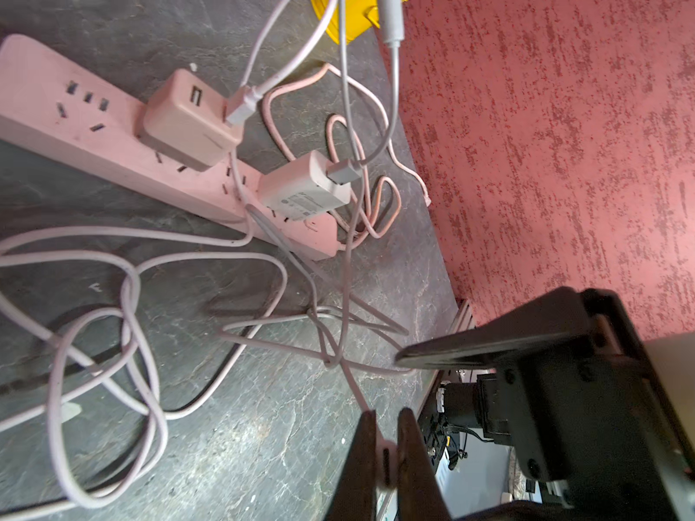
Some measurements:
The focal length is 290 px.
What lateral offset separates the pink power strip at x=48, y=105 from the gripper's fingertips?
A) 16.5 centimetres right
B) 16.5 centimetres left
B)
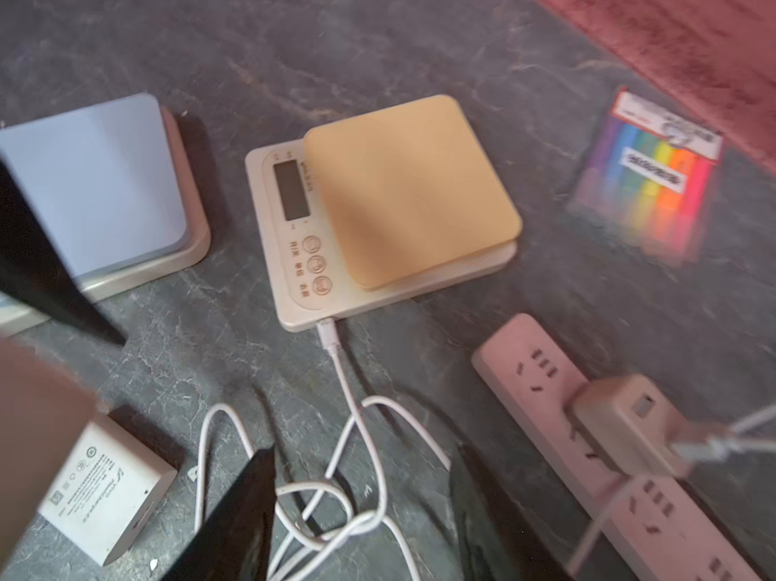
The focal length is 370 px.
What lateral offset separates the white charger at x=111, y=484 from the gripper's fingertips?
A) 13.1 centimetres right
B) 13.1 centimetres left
B)
